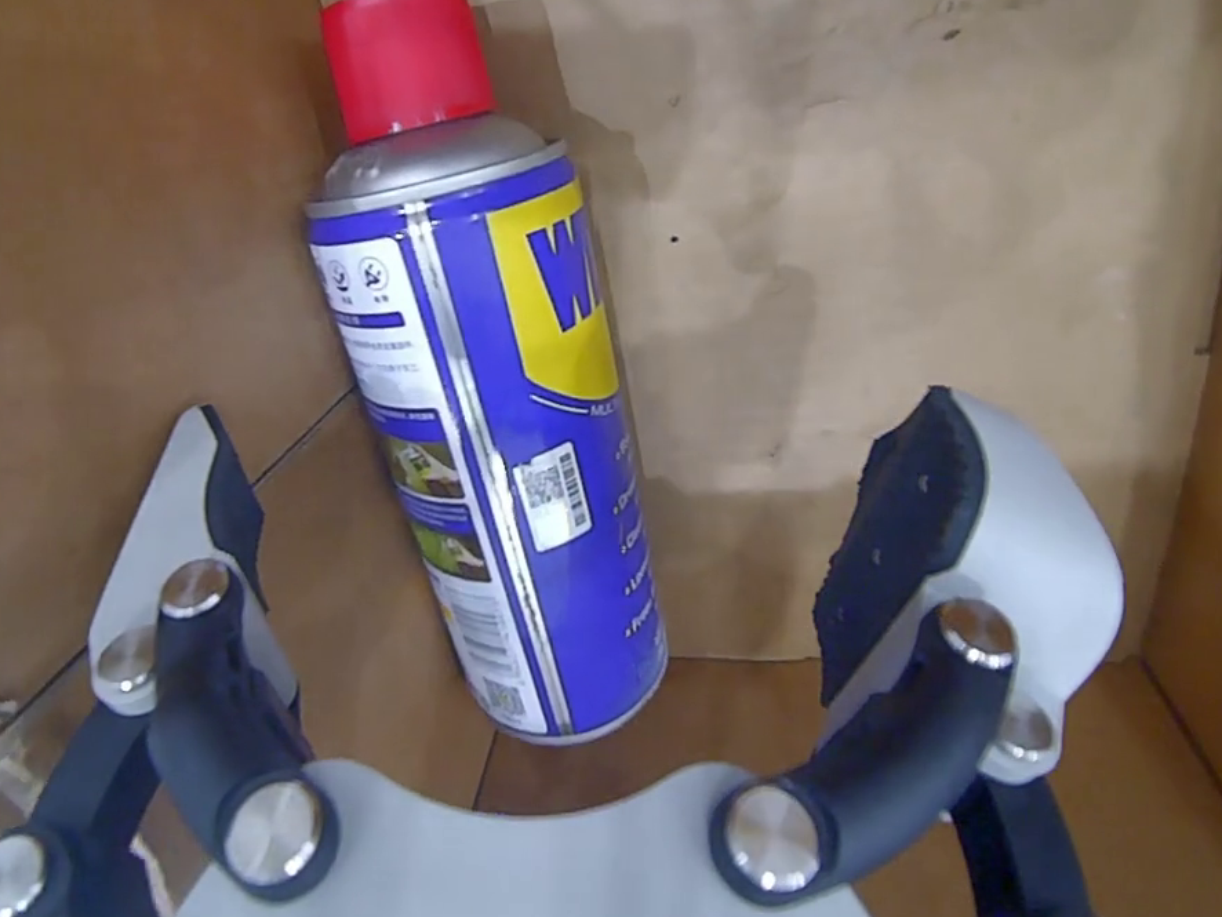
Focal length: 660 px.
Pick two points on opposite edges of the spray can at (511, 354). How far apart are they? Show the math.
Actual size ≈ 5.9 cm
Edge pixels: (365, 402), (609, 323)
Size in the image = sqrt((609 - 365)^2 + (402 - 323)^2) = 256 px
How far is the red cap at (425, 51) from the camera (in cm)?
13.6
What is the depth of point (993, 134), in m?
0.150
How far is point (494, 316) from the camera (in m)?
0.136
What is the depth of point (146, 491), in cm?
10.1
